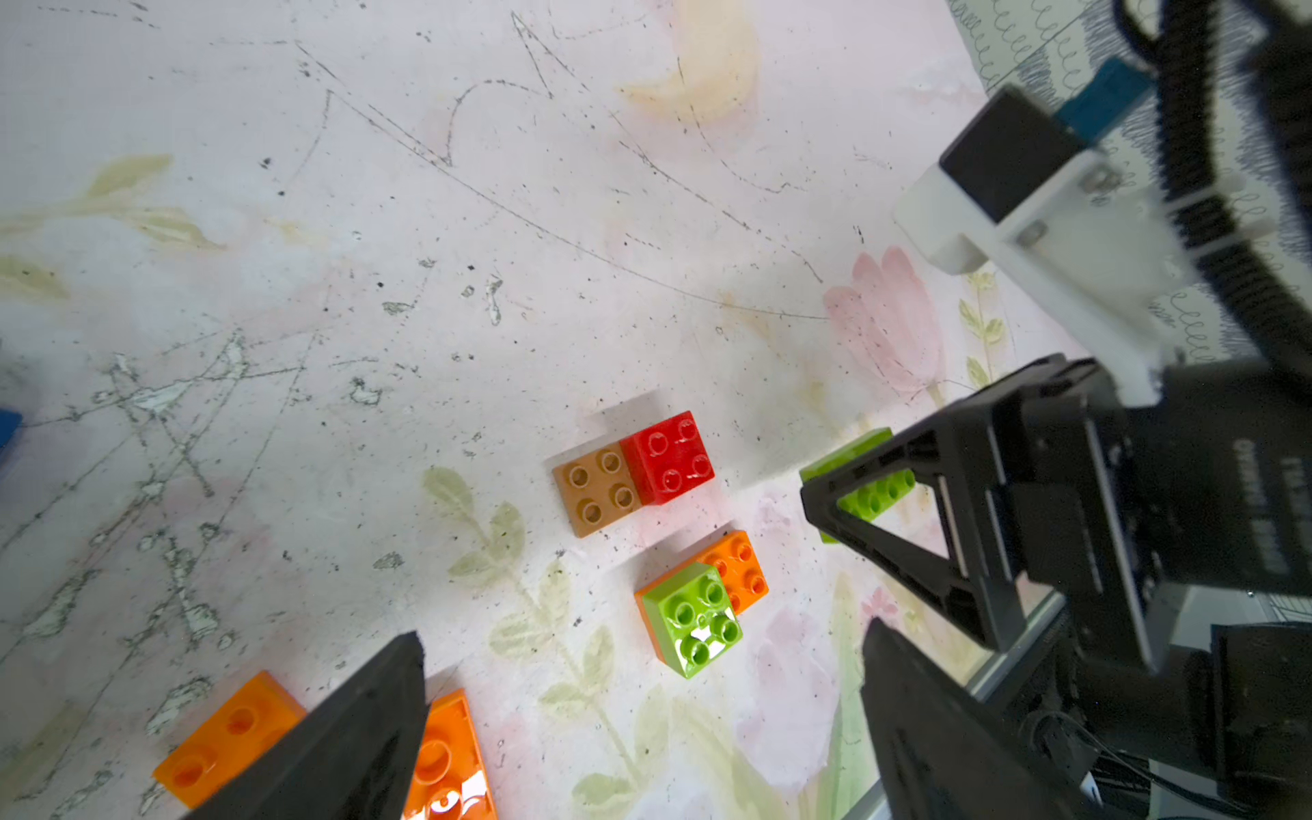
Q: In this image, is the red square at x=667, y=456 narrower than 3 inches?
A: yes
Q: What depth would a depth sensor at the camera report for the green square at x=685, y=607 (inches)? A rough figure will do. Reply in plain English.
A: Roughly 8 inches from the viewpoint.
